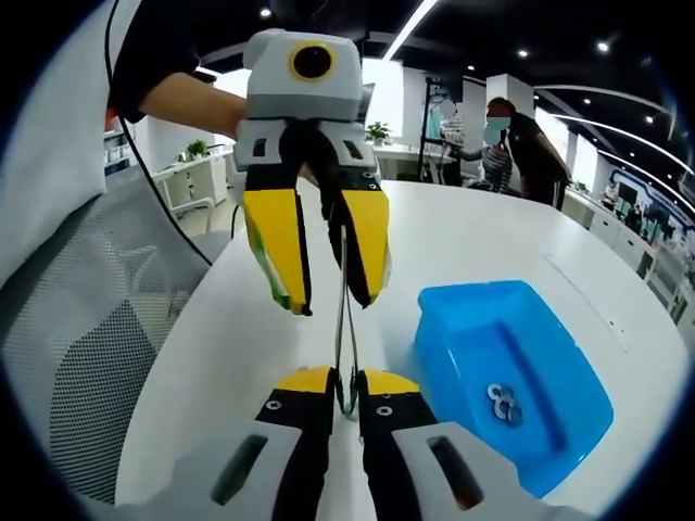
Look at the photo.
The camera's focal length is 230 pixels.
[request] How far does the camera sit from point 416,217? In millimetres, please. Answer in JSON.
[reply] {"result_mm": 439}
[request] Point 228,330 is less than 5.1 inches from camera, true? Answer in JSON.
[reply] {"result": false}
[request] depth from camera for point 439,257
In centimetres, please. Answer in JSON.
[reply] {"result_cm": 30.9}
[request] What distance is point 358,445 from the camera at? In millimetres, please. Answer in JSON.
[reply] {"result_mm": 112}
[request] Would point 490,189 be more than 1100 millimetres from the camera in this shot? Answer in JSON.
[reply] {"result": true}
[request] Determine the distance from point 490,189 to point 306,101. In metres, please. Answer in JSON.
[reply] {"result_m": 2.141}
